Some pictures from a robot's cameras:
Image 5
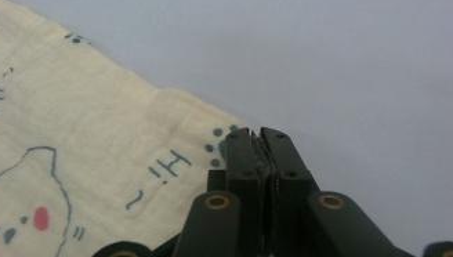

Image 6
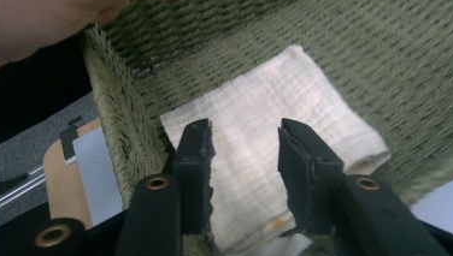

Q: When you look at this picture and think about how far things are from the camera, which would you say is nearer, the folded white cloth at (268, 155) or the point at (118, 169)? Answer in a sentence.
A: The point at (118, 169) is in front.
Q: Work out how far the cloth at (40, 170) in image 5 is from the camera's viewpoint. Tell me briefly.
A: 0.119 m or so.
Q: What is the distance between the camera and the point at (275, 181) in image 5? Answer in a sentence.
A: The depth is 0.078 m.
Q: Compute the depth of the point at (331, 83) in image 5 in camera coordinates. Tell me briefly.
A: 0.132 m from the camera.
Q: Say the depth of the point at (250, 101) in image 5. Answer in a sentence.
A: Its depth is about 0.130 m.
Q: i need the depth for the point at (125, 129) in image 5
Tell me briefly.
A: Roughly 0.126 m from the viewpoint.
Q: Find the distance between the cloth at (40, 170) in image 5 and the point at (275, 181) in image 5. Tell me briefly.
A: Around 0.096 m, point to point.
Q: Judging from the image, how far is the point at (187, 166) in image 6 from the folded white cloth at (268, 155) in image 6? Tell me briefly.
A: About 0.142 m apart.
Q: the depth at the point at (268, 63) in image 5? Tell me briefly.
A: Close to 0.139 m.
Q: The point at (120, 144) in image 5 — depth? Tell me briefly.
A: Approximately 0.123 m.
